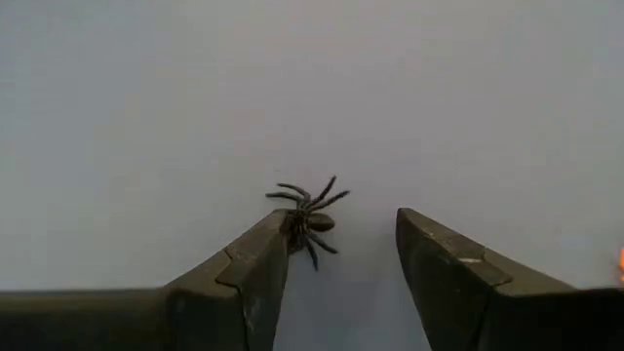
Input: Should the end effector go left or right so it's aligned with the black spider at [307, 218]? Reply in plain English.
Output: My answer: left.
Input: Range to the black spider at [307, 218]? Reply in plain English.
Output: Roughly 0.109m.
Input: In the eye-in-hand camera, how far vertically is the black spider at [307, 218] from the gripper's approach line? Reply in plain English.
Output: 0.003m up.
